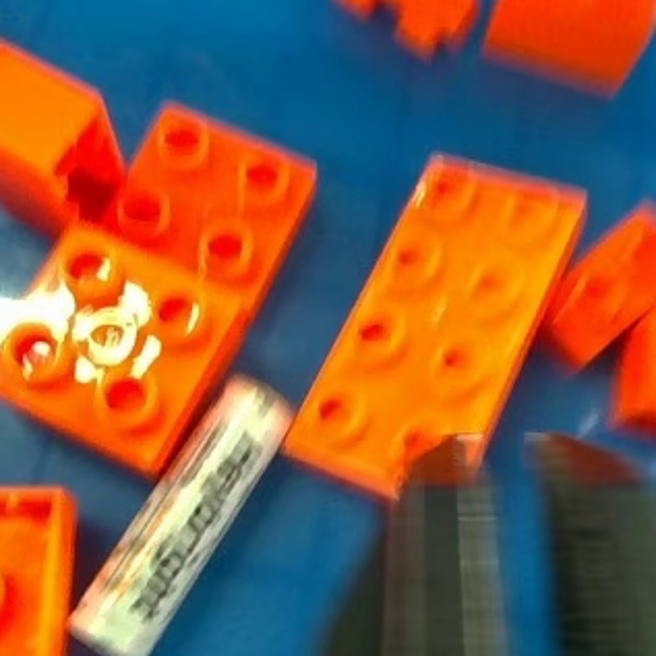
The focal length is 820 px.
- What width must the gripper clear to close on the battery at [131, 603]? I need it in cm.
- 1.3 cm
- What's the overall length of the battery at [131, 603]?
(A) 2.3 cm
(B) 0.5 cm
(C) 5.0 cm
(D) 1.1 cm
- C
